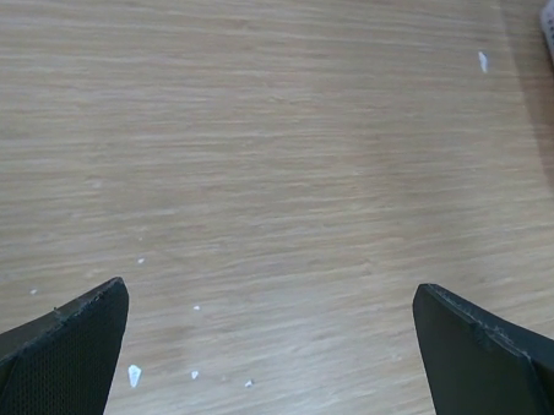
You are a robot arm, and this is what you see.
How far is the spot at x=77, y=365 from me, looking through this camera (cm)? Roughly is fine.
about 11 cm
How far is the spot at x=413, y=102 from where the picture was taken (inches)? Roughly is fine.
about 21 in
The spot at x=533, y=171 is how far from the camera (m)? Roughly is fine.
about 0.58 m
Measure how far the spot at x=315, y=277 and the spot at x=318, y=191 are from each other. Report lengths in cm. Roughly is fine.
about 8 cm
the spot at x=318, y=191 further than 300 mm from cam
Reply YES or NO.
YES
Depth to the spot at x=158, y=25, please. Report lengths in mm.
about 454 mm
